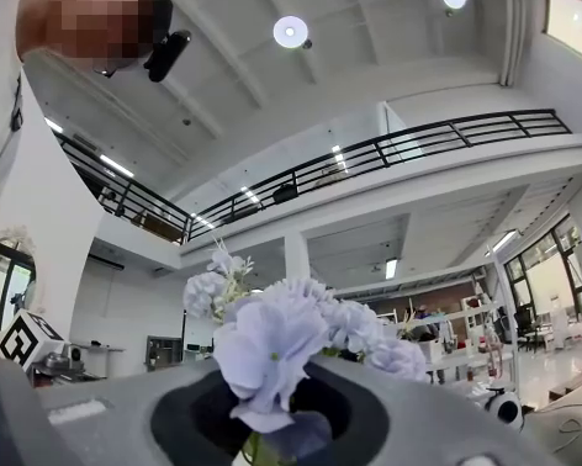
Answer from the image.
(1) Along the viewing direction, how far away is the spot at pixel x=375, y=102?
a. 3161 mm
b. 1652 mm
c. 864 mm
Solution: a
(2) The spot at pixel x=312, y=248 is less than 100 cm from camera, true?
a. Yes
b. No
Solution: b
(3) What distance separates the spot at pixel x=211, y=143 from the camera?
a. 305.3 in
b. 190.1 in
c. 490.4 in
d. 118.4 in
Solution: b
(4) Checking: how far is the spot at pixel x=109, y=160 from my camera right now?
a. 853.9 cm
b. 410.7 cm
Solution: b
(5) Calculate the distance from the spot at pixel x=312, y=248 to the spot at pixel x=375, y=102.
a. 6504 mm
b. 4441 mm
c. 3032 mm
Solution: c
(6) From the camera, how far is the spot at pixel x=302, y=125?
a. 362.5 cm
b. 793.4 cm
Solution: a
